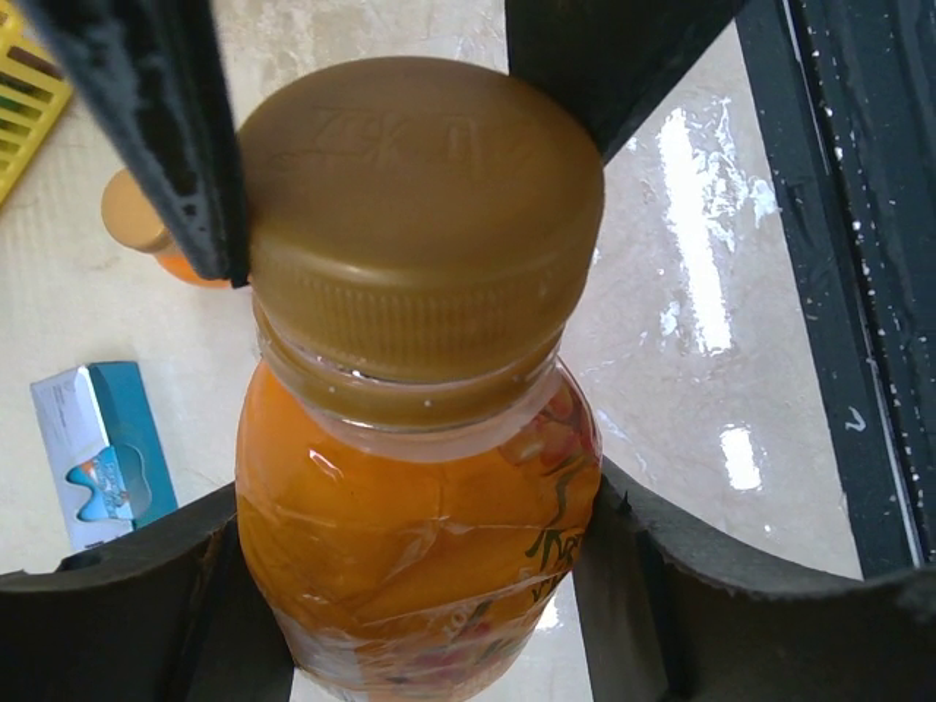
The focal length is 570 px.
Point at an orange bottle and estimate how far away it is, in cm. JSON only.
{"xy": [417, 439], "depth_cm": 7.2}
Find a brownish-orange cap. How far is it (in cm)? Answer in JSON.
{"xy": [427, 193], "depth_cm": 5.6}
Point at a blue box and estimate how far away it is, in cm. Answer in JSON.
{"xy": [92, 408], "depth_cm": 35.7}
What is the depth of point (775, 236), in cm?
32.3
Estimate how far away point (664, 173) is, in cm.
33.3
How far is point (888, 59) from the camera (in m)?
0.307
